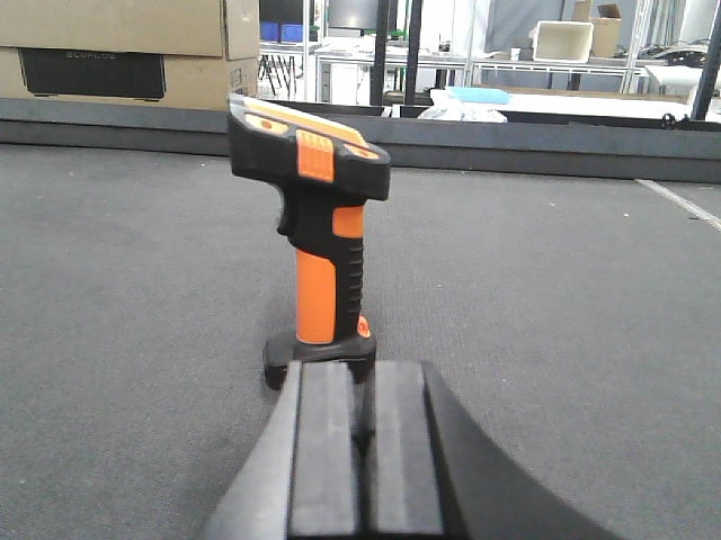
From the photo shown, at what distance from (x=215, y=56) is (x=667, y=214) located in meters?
0.750

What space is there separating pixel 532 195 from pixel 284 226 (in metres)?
0.577

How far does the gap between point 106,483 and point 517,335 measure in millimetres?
309

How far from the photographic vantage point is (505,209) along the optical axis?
0.766m

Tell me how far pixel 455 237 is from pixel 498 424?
333mm

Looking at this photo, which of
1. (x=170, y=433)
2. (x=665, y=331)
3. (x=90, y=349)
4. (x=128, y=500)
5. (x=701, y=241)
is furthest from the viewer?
(x=701, y=241)

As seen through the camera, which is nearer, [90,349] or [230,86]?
[90,349]

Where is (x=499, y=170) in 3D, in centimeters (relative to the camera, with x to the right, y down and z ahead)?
(23.8, -14.4, 95.5)

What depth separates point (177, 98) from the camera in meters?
0.992

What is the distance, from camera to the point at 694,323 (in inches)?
18.93

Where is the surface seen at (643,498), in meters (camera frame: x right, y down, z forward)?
(0.150, 0.130, 0.299)

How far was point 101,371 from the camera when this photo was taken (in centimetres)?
39.0

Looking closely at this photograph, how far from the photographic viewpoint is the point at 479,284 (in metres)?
0.542

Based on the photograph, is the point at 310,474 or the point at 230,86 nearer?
the point at 310,474

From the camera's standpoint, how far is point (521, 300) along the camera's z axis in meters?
0.511

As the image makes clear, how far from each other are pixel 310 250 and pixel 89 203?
0.501 meters

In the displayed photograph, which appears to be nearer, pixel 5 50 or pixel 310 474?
pixel 310 474

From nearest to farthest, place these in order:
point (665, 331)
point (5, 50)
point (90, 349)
point (90, 349) → point (665, 331) → point (5, 50)

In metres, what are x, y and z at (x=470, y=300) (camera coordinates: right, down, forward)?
(0.100, 0.043, 0.508)

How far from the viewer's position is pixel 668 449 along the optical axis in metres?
0.334

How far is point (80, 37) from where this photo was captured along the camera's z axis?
3.109 feet

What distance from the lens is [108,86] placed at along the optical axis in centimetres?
98.6

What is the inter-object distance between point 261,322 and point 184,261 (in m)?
0.155
